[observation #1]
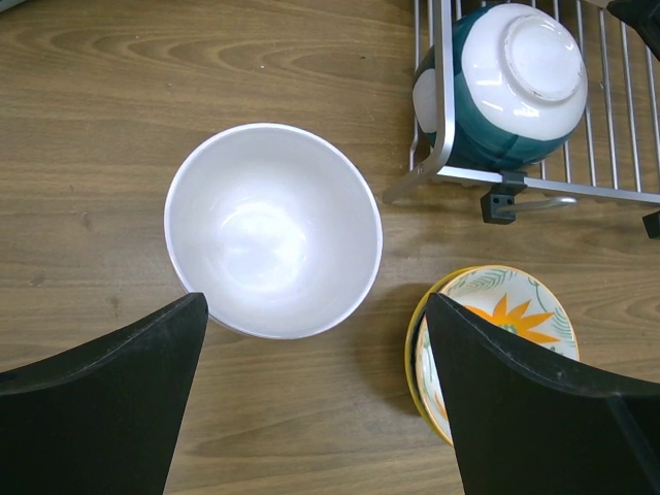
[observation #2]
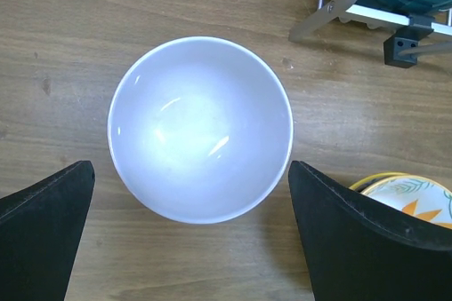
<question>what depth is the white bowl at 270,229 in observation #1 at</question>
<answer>Looks like 26.4 cm.</answer>
